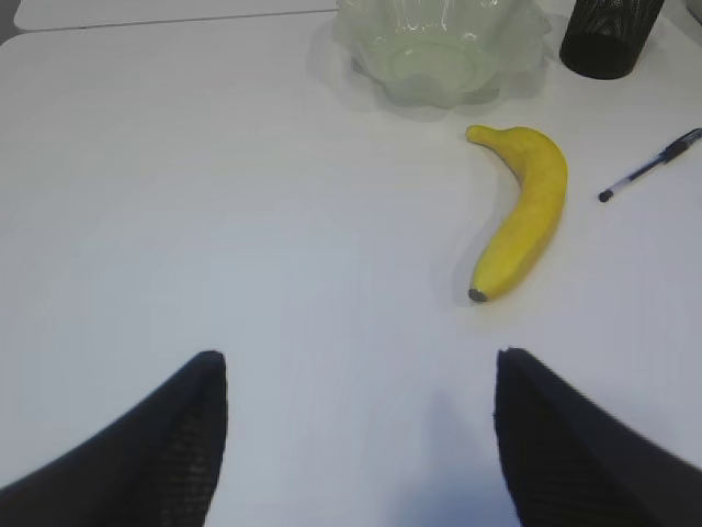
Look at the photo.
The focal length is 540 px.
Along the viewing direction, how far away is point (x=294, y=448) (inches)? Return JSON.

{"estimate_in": 13.4}

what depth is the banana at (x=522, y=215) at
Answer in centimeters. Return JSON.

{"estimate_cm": 41.2}

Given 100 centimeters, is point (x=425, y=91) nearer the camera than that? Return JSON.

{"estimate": true}

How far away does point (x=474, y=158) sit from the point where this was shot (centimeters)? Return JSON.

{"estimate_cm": 50.2}

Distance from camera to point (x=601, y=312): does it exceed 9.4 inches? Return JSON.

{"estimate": true}

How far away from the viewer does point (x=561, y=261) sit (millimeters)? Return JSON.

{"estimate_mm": 428}

